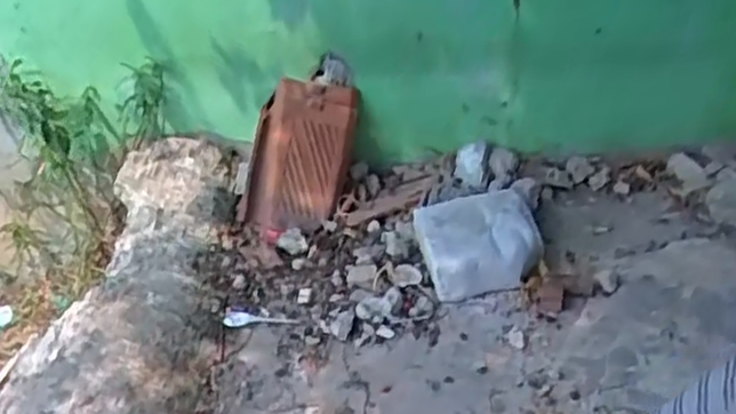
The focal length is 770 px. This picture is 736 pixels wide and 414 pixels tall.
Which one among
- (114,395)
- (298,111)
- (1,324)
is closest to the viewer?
(114,395)

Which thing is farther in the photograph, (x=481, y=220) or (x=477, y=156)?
(x=477, y=156)

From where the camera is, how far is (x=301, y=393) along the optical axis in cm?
138.6

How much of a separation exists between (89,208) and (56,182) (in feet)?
0.344

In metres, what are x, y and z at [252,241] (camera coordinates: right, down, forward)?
(-0.256, 0.077, 1.704)

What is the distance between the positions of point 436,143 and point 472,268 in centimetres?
49.0

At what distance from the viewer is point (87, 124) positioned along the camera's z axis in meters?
1.841

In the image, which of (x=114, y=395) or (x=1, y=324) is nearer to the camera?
(x=114, y=395)

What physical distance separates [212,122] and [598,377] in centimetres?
118.1

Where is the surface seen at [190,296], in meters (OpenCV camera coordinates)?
(-0.358, 0.181, 1.559)

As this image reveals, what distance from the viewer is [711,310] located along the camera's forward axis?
1400mm

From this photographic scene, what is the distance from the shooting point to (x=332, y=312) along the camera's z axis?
1.517 meters

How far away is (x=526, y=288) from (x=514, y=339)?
115mm

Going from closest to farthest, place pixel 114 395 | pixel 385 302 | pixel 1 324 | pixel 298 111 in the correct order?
pixel 114 395
pixel 385 302
pixel 298 111
pixel 1 324

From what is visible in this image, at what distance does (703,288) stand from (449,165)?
60.3 cm

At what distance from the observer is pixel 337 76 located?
5.713 feet

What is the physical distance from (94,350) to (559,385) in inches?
32.67

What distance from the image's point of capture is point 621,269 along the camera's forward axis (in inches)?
60.55

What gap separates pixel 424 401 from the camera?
1342 mm

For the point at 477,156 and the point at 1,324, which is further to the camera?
the point at 1,324

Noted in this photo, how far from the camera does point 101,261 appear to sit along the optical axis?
2.044 metres

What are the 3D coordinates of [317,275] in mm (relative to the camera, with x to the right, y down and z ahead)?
(-106, 141, 1605)

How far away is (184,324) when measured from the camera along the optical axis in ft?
4.879
